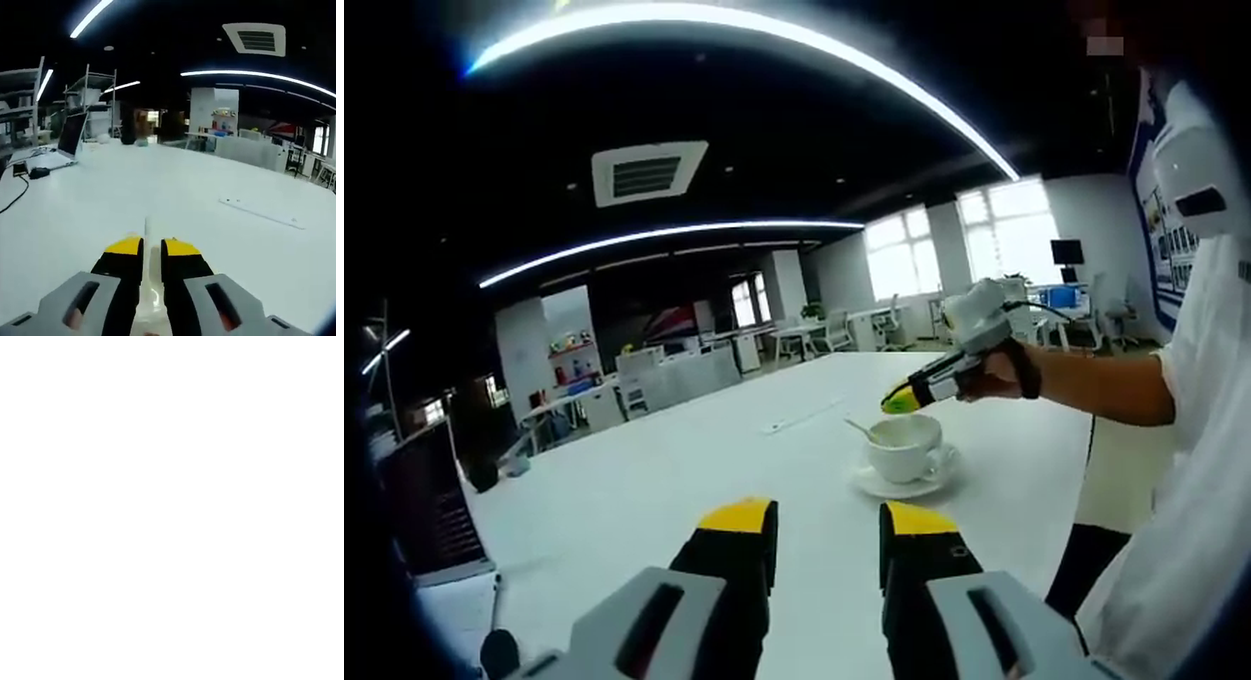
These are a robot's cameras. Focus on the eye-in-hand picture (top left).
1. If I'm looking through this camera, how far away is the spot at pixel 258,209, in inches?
I'd say 14.2 in.
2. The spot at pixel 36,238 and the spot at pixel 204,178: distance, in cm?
Roughly 56.4 cm.
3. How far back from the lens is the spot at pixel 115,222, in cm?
It's about 27.7 cm away.
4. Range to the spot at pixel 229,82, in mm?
4052 mm from the camera.
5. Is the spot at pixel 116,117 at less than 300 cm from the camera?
no
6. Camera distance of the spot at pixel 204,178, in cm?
57.0 cm, roughly.
